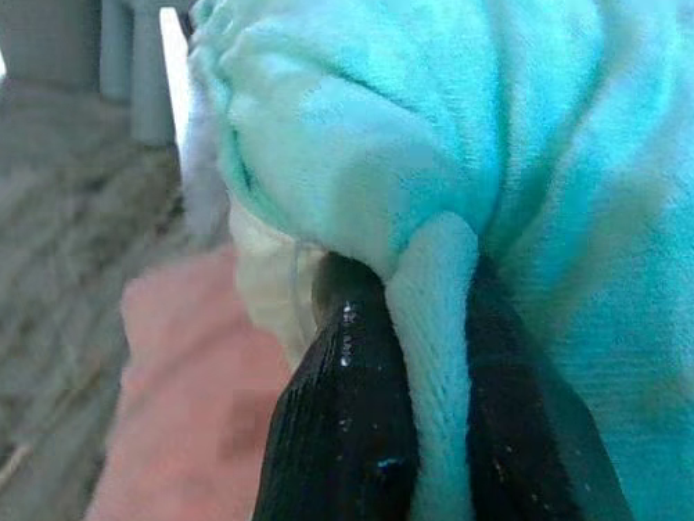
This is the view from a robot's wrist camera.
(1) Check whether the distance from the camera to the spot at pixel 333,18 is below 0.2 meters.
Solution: Yes.
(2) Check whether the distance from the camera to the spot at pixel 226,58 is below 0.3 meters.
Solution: Yes.
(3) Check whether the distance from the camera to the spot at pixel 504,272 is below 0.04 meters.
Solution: No.
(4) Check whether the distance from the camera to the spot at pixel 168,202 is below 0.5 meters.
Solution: No.
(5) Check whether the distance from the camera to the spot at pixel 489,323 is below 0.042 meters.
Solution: No.
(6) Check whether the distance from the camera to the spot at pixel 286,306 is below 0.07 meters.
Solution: No.
